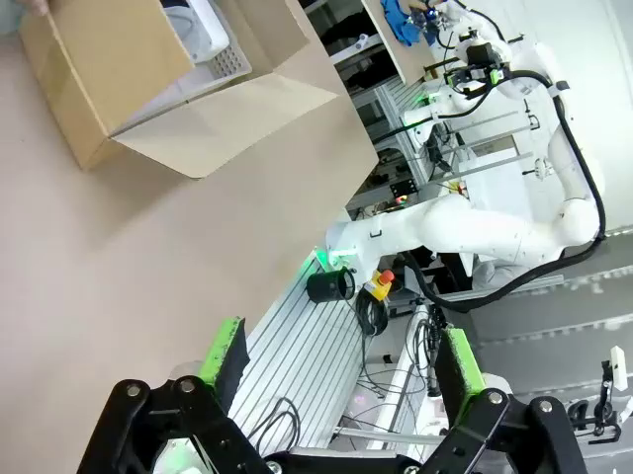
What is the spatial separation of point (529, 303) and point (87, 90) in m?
3.318

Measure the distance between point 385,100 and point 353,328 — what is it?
4.233ft

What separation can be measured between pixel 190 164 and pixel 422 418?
1171 mm

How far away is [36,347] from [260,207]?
0.442m

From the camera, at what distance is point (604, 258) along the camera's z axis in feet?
7.936

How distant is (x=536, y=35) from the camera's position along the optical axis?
2.144 meters

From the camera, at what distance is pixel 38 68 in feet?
1.067

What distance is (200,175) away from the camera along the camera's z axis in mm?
318

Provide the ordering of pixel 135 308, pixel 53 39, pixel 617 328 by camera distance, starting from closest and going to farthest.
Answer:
pixel 53 39 < pixel 135 308 < pixel 617 328

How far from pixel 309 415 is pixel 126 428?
33.79 inches

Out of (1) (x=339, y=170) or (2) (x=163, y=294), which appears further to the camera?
(1) (x=339, y=170)

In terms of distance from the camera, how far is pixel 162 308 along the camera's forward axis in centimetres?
45.5

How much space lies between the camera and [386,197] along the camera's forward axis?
236.7 cm

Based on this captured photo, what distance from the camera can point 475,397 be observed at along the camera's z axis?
0.300 ft

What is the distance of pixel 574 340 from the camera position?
7.721 feet

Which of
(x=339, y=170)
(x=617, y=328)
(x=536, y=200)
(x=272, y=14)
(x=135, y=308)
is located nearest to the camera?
(x=135, y=308)

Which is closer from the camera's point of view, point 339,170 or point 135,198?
point 135,198

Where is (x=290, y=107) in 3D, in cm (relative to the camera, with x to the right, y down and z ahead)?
(-3.6, -18.8, 47.5)

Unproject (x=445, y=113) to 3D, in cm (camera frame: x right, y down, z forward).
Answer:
(73.0, -73.2, 185.1)

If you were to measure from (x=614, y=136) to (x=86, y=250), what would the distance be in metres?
3.465

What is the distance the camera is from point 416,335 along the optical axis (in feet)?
3.731

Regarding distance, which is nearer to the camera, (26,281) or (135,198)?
(26,281)

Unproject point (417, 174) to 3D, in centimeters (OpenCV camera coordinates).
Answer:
(57.9, -38.9, 197.0)
